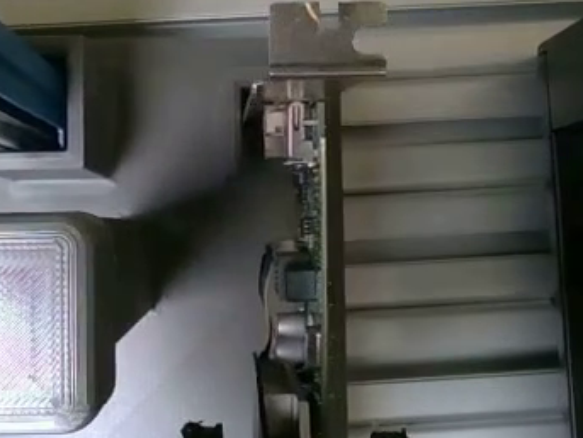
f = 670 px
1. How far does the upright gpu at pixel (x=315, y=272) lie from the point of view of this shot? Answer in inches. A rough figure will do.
6 inches.
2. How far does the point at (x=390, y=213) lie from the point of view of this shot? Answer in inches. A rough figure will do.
9 inches.
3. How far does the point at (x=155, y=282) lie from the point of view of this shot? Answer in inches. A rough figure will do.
9 inches.
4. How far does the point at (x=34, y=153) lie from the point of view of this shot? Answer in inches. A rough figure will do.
7 inches.
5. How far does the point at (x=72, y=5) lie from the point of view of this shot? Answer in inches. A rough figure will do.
9 inches.
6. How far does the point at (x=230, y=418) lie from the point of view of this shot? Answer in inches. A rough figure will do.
9 inches.
